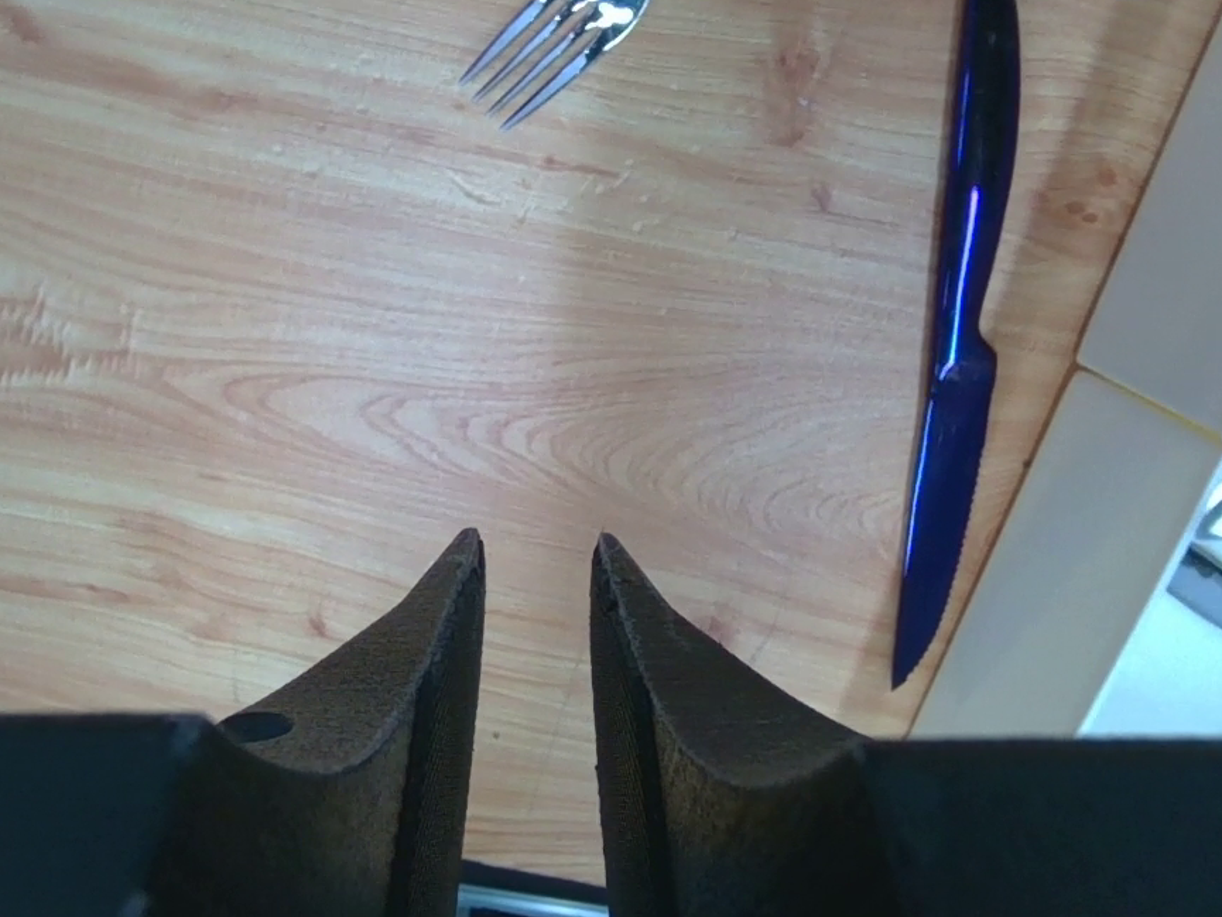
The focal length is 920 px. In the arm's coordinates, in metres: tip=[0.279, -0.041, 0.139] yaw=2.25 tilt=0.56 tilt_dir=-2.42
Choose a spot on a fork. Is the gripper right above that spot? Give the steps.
Fork: pixel (588, 4)
Where the gripper would land: (552, 367)
Offset right in the picture: about 0.008 m
Offset up in the picture: about 0.099 m
Picture right, in the arm's axes = (cos(yaw), sin(yaw)) = (cos(2.25), sin(2.25)) = (-0.628, 0.778)
Picture up, in the arm's axes = (-sin(yaw), cos(yaw)) = (-0.778, -0.628)
Move = offset right * picture right + offset up * picture up = 0.008 * (-0.628, 0.778) + 0.099 * (-0.778, -0.628) = (-0.082, -0.056) m
New position = tip + move = (0.279, -0.041) + (-0.082, -0.056) = (0.197, -0.097) m
Length of the move = sqrt((-0.082)^2 + (-0.056)^2) = 0.099 m
Lined up (within 0.02 m)? 0.099 >= 0.02, so no
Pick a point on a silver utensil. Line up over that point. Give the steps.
Silver utensil: pixel (1202, 584)
Where the gripper would land: (552, 367)
Offset right in the picture: about 0.203 m
Offset up in the picture: about -0.064 m
Picture right, in the arm's axes = (cos(yaw), sin(yaw)) = (cos(2.25), sin(2.25)) = (-0.628, 0.778)
Picture up, in the arm's axes = (-sin(yaw), cos(yaw)) = (-0.778, -0.628)
Move = offset right * picture right + offset up * picture up = 0.203 * (-0.628, 0.778) + (-0.064) * (-0.778, -0.628) = (-0.078, 0.198) m
New position = tip + move = (0.279, -0.041) + (-0.078, 0.198) = (0.201, 0.157) m
Length of the move = sqrt((-0.078)^2 + 0.198^2) = 0.213 m
Lined up before the move (within 0.02 m)? 0.213 >= 0.02, so no
